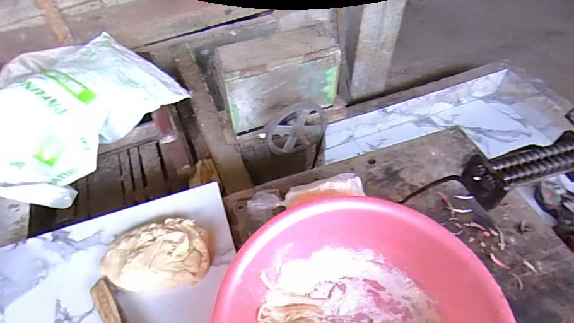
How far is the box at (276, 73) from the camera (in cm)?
111.4
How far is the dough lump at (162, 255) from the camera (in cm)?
66.2
